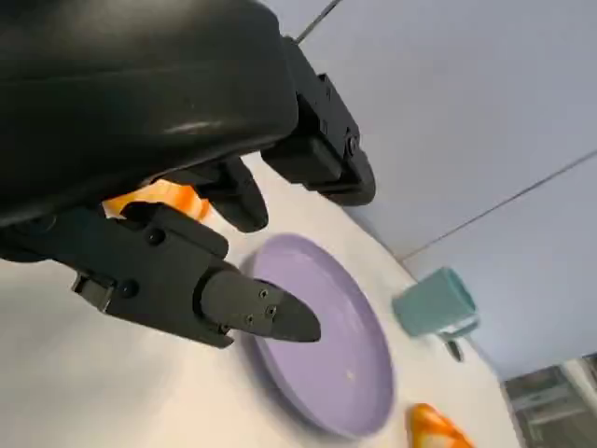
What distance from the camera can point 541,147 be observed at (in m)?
0.515

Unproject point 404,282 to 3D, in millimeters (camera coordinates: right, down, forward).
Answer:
(178, 101, 649)

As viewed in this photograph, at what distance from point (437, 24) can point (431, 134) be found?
0.148 metres

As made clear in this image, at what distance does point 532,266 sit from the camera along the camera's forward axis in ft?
1.997

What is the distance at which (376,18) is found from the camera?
49.4 centimetres

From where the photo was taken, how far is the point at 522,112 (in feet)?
1.638

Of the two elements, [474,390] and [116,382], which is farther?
[474,390]

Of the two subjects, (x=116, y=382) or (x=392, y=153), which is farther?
(x=392, y=153)

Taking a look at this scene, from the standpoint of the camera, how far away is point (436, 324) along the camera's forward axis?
0.518 meters

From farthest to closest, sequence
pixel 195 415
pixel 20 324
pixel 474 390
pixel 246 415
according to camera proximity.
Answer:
pixel 474 390 → pixel 246 415 → pixel 195 415 → pixel 20 324

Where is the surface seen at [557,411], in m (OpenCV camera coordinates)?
(1.992, 1.464, 2.851)

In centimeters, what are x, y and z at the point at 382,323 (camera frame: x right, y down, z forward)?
(10.8, 13.4, 50.2)

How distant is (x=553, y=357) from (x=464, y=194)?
0.392 meters

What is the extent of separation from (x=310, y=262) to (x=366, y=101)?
28.2 cm

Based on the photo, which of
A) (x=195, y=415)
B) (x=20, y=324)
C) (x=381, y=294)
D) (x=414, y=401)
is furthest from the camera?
(x=381, y=294)

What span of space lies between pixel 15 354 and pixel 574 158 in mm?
637

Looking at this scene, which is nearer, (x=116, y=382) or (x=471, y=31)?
(x=116, y=382)

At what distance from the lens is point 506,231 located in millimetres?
592

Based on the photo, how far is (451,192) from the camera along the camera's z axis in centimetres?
58.8

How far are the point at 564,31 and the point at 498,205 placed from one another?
24.6 cm

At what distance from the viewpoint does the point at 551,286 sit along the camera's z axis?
61.7 centimetres

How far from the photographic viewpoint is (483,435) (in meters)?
0.555

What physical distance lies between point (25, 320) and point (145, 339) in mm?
66
